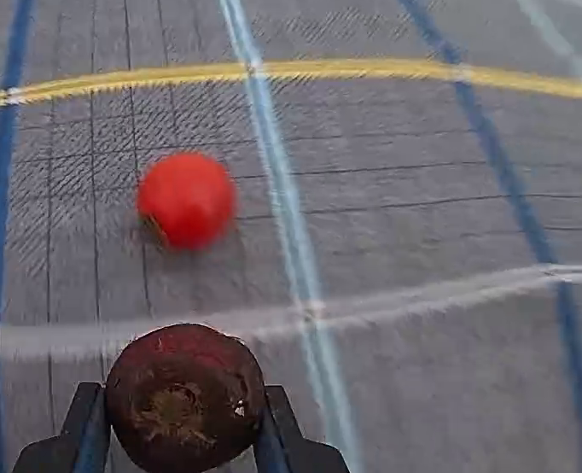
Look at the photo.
distance camera the spot at (348, 147)
a) 102 millimetres
b) 208 millimetres
b)
Tell me how far into the scene the dark maroon round fruit at (185, 412) sits, measured from the camera.
a) 61 millimetres
b) 101 millimetres
c) 37 millimetres
b)
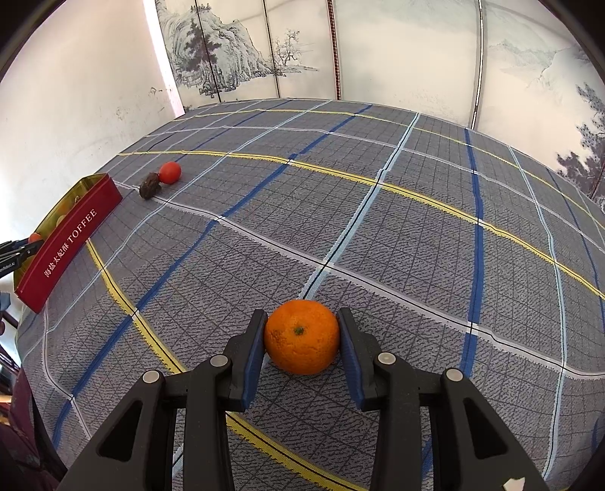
distance camera the tablecloth at (397, 234)
a) 75 millimetres
b) 362 millimetres
c) 165 millimetres
c)
Tell me how far into the scene the orange at (301, 342) sits, measured from the camera.
a) 50 millimetres
b) 349 millimetres
c) 95 millimetres
d) 182 millimetres
c)
